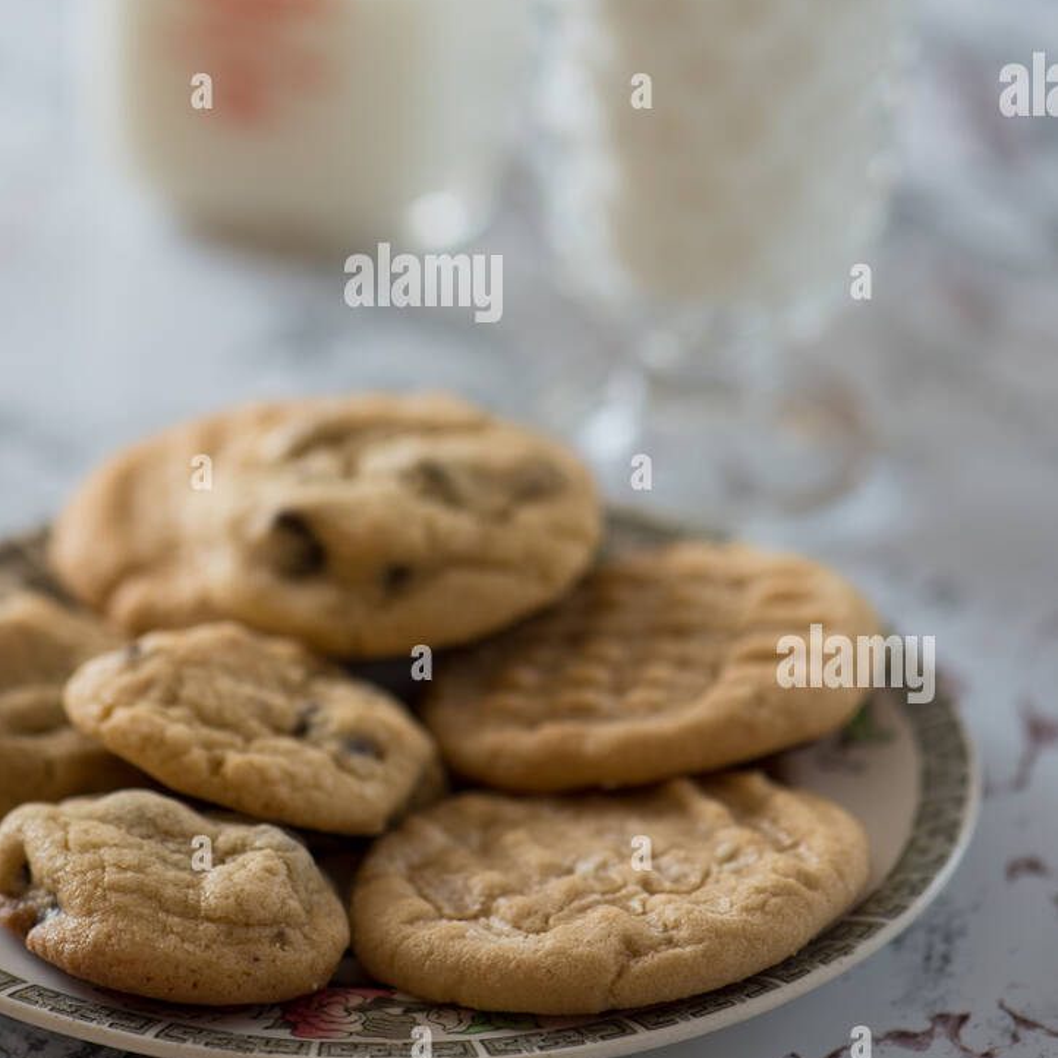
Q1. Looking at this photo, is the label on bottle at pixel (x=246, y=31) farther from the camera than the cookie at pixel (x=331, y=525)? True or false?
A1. true

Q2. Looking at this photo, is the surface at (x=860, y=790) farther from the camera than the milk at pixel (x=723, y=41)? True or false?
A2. false

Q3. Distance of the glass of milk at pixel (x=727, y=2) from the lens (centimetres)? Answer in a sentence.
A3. The estimated depth of the glass of milk at pixel (x=727, y=2) from the camera is 54.0 cm.

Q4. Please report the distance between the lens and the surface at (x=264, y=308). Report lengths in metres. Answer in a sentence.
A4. The depth of the surface at (x=264, y=308) is 0.619 m.

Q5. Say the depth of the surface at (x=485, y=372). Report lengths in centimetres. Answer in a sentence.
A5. The distance between the lens and the surface at (x=485, y=372) is 60.4 cm.

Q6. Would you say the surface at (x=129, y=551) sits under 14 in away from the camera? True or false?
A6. false

